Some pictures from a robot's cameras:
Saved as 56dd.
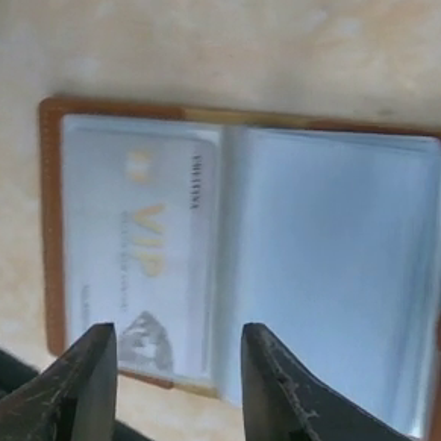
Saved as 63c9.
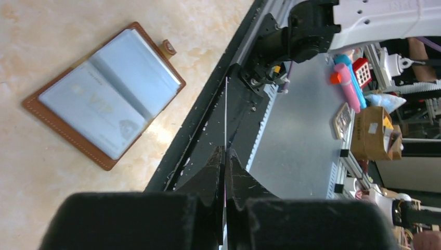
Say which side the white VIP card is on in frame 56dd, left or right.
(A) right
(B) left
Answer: B
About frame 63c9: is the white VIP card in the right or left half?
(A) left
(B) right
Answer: A
